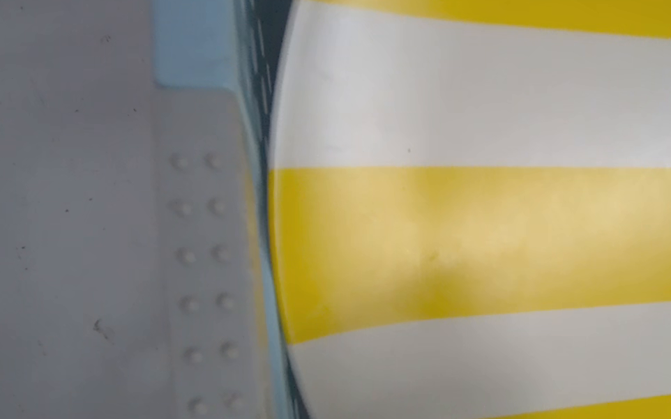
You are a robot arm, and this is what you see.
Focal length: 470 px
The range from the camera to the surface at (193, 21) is 3.2 inches.
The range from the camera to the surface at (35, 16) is 6.9 inches.
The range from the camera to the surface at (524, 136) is 4.4 inches.
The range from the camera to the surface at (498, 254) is 4.5 inches.
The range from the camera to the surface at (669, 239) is 4.6 inches.
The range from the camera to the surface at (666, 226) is 4.6 inches.
